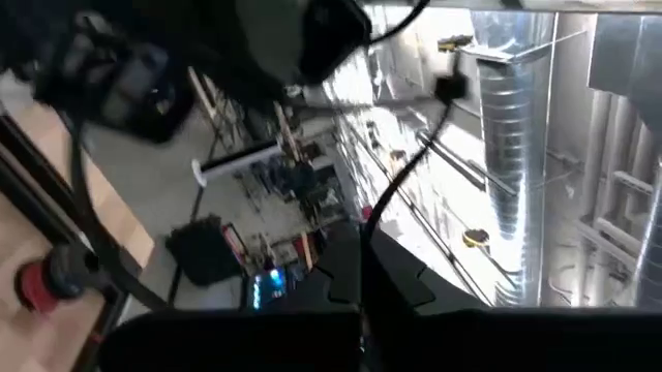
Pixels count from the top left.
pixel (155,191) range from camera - 8.5 ft
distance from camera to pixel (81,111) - 0.5 ft
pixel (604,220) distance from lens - 7.5 ft
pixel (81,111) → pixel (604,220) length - 9.7 ft
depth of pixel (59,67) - 0.5 ft
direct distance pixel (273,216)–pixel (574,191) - 11.2 ft
